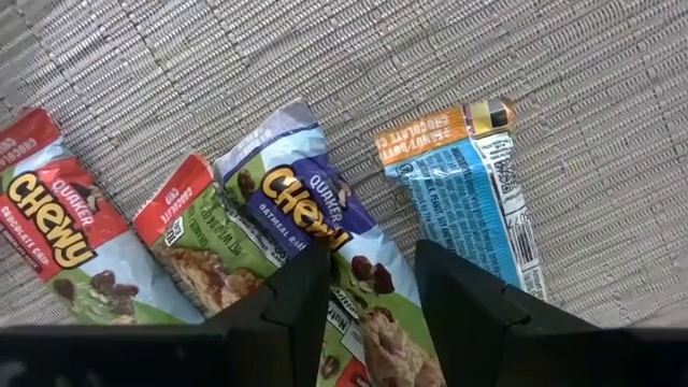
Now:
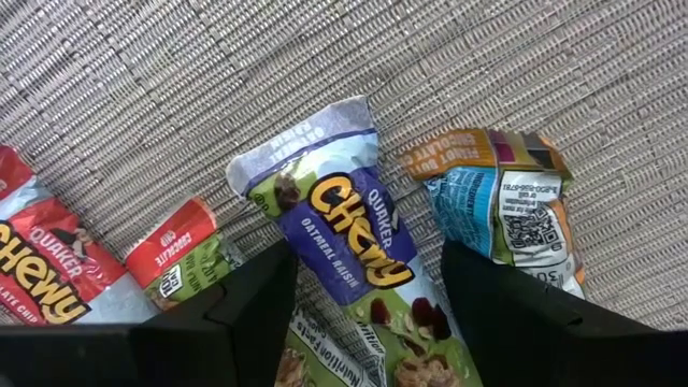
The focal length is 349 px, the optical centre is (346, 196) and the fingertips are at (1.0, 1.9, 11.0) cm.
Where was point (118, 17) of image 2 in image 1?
[147, 9]
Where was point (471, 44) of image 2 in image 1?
[433, 45]
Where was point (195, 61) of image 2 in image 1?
[206, 48]
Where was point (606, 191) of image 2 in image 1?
[549, 176]
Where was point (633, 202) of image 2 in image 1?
[573, 186]
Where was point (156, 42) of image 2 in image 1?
[176, 31]
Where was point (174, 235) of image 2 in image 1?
[177, 192]
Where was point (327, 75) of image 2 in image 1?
[315, 65]
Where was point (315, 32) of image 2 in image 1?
[307, 29]
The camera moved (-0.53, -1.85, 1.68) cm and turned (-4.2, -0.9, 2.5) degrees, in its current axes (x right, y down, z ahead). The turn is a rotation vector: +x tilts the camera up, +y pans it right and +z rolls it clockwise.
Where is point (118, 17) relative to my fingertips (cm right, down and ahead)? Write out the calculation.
In image 1: (147, 9)
Lens distortion: small
With the camera's turn undone = (147, 9) rotated by (4.2, 0.9, -2.5) degrees = (137, -14)
Shift in y = -14 - 17 = -31 px
Pixels from centre = -14 - 196 = -210 px
Depth = (focal length * move down - pixels from centre * move ahead) / shift = (349 * (-1.85) - (-210) * 1.68) / (-31) = (-645.65 - (-352.8)) / (-31) = -292.85 / (-31) = 9.4 cm
Right of the camera = (x - centre x) * depth / focal length = (118 - 346) * 9.4 / 349 = -6.1 cm
Down from the camera = (y - centre y) * depth / focal length = (17 - 196) * 9.4 / 349 = -4.8 cm
From the fingertips = (right, down, depth) - fingertips = (-6.1, -4.8, 9.4) - (1.0, 1.9, 11.0) = (-7.1, -6.7, -1.6) cm
Between the fingers? no
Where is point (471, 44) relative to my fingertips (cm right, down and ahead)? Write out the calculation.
In image 1: (433, 45)
Lens distortion: small
With the camera's turn undone = (433, 45) rotated by (4.2, 0.9, -2.5) degrees = (435, 9)
Shift in x = 435 - 471 = -36 px
Pixels from centre = 435 - 346 = 89 px
Depth = (focal length * move right - pixels from centre * move ahead) / shift = (349 * (-0.53) - 89 * 1.68) / (-36) = (-184.97 - 149.52) / (-36) = -334.49 / (-36) = 9.3 cm
Right of the camera = (x - centre x) * depth / focal length = (471 - 346) * 9.3 / 349 = 3.3 cm
Down from the camera = (y - centre y) * depth / focal length = (44 - 196) * 9.3 / 349 = -4.1 cm
From the fingertips = (right, down, depth) - fingertips = (3.3, -4.1, 9.3) - (1.0, 1.9, 11.0) = (2.3, -6.0, -1.7) cm
Between the fingers? no
